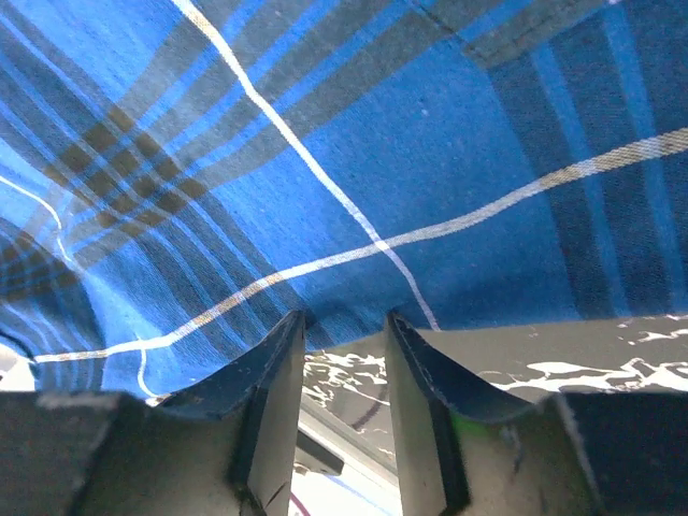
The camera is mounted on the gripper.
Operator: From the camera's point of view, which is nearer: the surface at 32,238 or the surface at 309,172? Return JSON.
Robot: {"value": "surface at 309,172"}
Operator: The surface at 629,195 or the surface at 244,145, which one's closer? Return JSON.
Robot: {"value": "surface at 629,195"}
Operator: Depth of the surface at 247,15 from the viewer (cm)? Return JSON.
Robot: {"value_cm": 8.0}
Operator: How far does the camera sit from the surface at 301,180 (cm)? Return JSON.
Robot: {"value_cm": 10.8}
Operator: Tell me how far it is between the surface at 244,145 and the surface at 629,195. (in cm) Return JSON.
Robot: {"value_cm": 8.6}
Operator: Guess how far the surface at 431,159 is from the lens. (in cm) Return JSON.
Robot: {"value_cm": 8.9}
